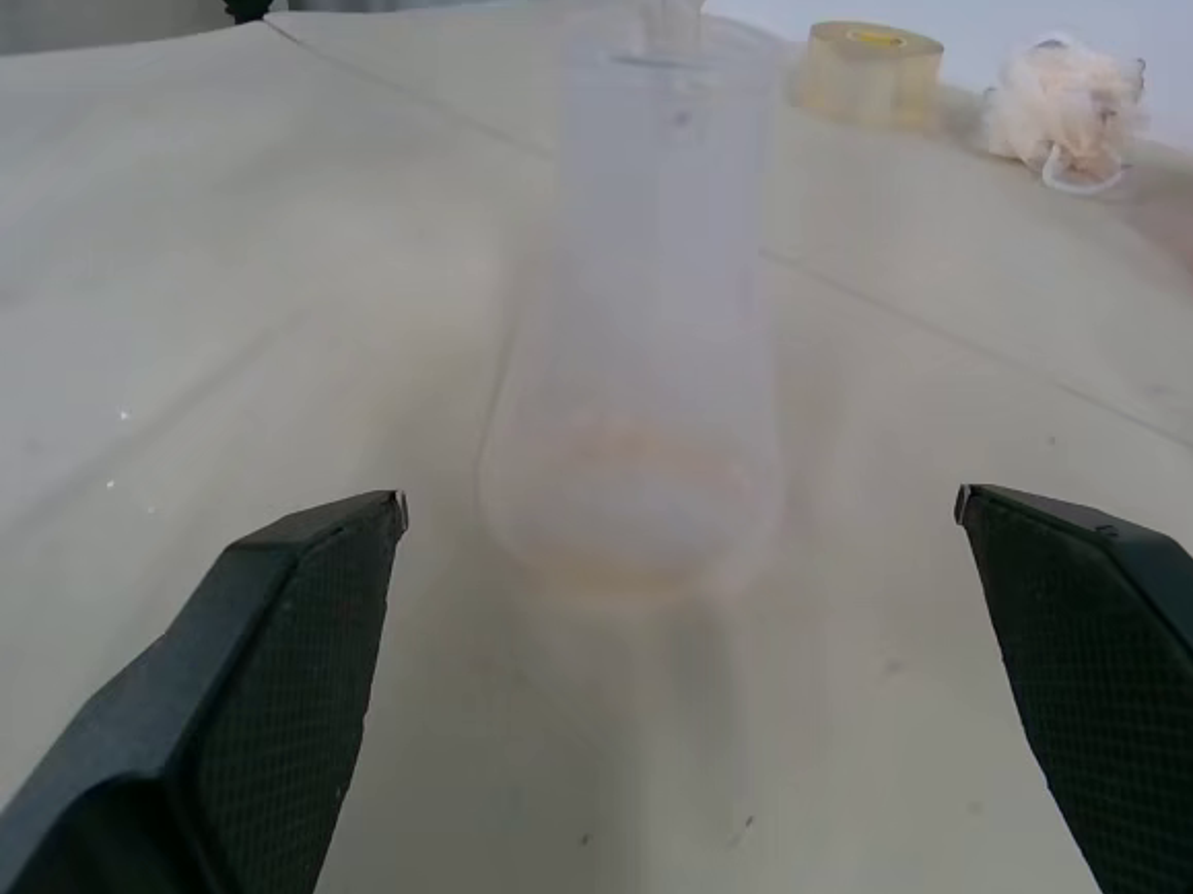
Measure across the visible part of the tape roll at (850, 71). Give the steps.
Real size ≈ 9.7 cm
Edges: (803, 64), (935, 86)
Size in the image = √((935 - 803)² + (86 - 64)²) = 134 px
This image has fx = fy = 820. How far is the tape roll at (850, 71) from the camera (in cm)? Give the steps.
Depth = focal length · real size / size in the image = 820 · 9.7 / 134 = 59.4 cm
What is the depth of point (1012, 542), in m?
0.091
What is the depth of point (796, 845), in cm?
17.2
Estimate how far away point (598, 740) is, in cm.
19.0
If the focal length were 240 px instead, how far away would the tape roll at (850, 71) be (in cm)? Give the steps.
Depth = focal length · real size / size in the image = 240 · 9.7 / 134 = 17.4 cm
